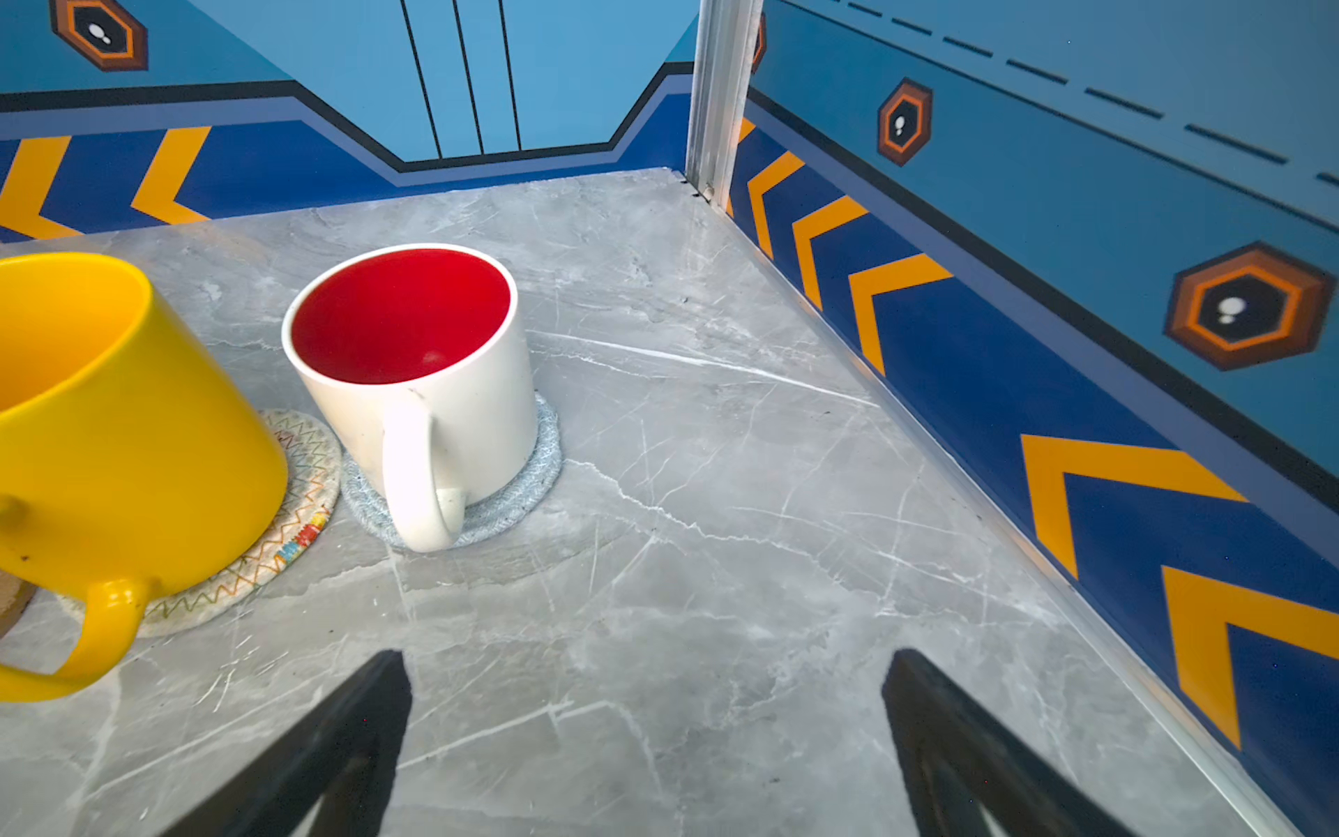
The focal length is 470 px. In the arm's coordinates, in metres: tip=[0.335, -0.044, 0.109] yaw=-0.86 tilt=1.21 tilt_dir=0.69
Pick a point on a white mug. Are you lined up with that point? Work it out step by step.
White mug: at (406, 350)
Where the gripper would land if it went straight down: (634, 759)
Offset right in the image ≈ -0.115 m
Offset up in the image ≈ 0.147 m
Image right, in the arm's axes = (cos(yaw), sin(yaw)) = (cos(-0.86), sin(-0.86)) = (0.652, -0.758)
Image up, in the arm's axes = (-sin(yaw), cos(yaw)) = (0.758, 0.652)
Move = offset right × image right + offset up × image up = -0.115 × (0.652, -0.758) + 0.147 × (0.758, 0.652) = (0.036, 0.183) m
New position = tip + move = (0.335, -0.044) + (0.036, 0.183) = (0.371, 0.139) m
Distance to move = √(0.036² + 0.183²) = 0.187 m
Lined up (within 0.02 m)? 0.187 ≥ 0.02, so no
